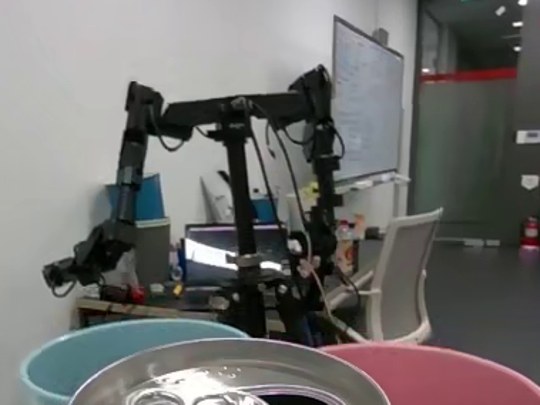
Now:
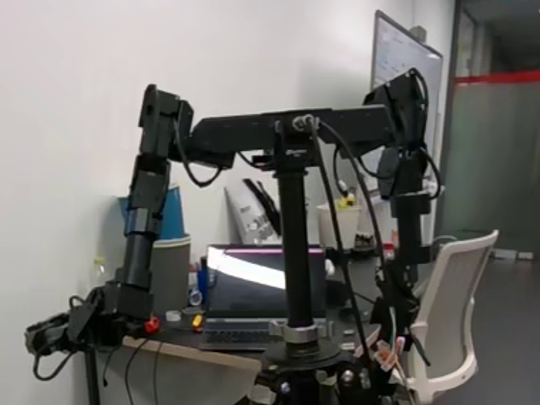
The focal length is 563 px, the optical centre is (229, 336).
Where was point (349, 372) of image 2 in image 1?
[283, 286]
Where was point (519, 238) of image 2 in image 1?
[487, 227]
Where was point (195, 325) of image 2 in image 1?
[176, 293]
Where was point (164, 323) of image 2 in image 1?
[149, 293]
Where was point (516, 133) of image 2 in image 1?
[480, 127]
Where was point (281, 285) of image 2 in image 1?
hidden
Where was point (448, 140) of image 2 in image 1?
[416, 136]
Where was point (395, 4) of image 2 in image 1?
[357, 10]
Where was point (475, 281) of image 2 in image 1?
[425, 254]
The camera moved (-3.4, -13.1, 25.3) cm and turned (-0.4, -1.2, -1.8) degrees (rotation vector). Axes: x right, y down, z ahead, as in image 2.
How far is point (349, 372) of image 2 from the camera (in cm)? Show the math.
Same point in image 1: (283, 286)
Lens distortion: small
Corrected for the turn = (283, 286) rotated by (0.4, 1.2, 1.8) degrees = (297, 284)
Disparity in y = 284 − 372 = -88 px
Pixels from centre = 284 − 336 = -52 px
Depth = (focal length × move down − pixels from centre × move ahead) / disparity = (563 × (-13.1) − (-52) × 25.3) / (-88) = (-7375.3 − (-1315.6)) / (-88) = -6059.7 / (-88) = 68.9 cm
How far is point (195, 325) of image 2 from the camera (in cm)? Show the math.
Same point in image 1: (176, 293)
Lens distortion: small
Corrected for the turn = (176, 293) rotated by (0.4, 1.2, 1.8) degrees = (189, 288)
Disparity in y = 288 − 325 = -37 px
Pixels from centre = 288 − 336 = -48 px
Depth = (focal length × move down − pixels from centre × move ahead) / disparity = (563 × (-13.1) − (-48) × 25.3) / (-37) = (-7375.3 − (-1214.4)) / (-37) = -6160.9 / (-37) = 166.5 cm
